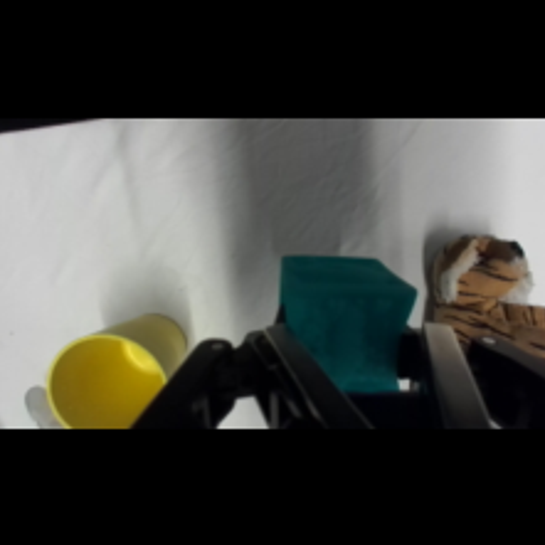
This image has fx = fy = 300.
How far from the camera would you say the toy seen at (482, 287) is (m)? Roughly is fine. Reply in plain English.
The distance from the camera to the toy seen at (482, 287) comes out to 0.22 m.
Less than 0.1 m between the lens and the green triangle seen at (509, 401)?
I'd need a view that shows the green triangle, and this one doesn't.
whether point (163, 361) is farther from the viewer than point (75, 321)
nope
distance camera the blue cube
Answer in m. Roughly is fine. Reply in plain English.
The distance between the lens and the blue cube is 0.12 m.
